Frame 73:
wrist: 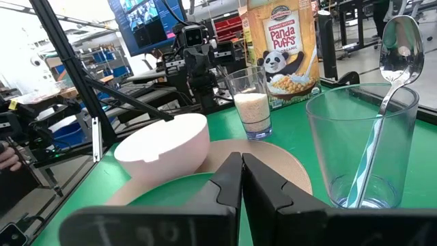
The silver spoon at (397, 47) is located 17.2 centimetres from the end effector's fingertips.
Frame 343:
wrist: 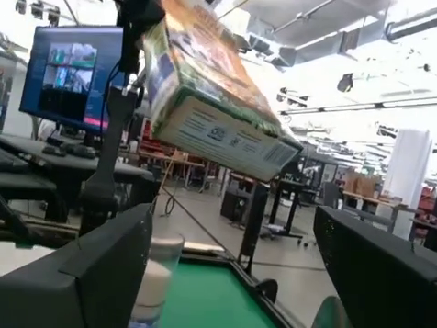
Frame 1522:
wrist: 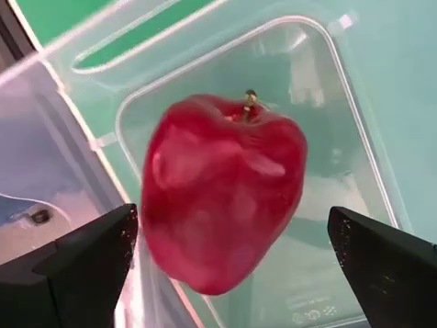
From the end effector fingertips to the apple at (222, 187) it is 1.9 centimetres.
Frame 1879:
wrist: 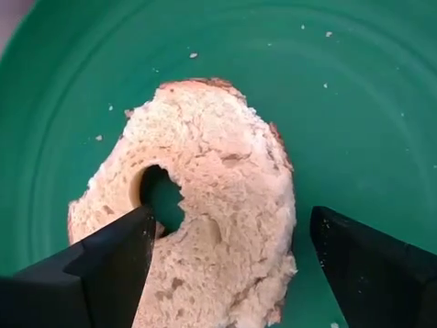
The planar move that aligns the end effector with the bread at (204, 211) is 1.2 centimetres left and 0.9 centimetres up.
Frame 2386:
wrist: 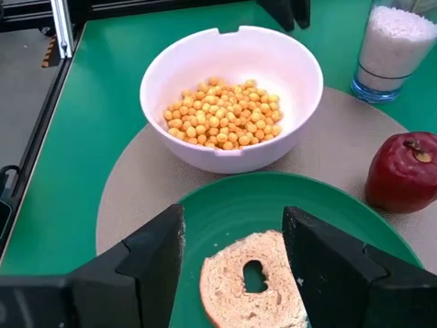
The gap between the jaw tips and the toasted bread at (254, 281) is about 17.5 centimetres.
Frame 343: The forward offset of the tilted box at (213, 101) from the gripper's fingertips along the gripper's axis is 17.7 centimetres.
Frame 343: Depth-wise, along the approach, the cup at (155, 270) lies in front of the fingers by 27.5 centimetres.
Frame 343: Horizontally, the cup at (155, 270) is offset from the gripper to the left.
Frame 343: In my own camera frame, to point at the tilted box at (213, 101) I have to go up.
